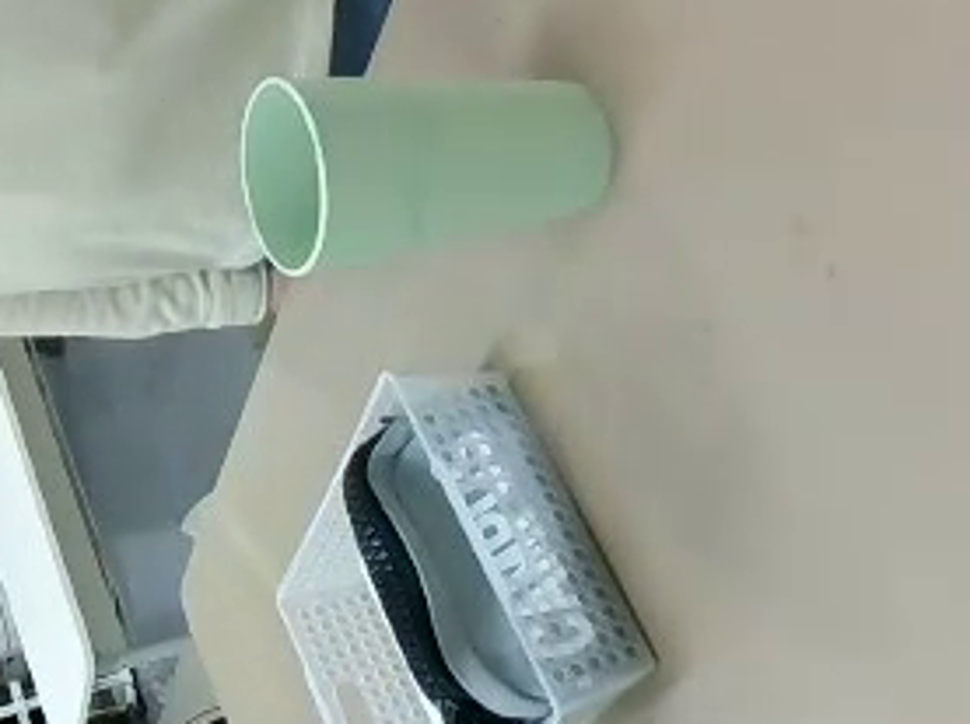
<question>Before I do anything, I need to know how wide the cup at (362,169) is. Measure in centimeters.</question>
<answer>~6.6 cm.</answer>
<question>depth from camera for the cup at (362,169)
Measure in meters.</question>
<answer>~0.470 m.</answer>
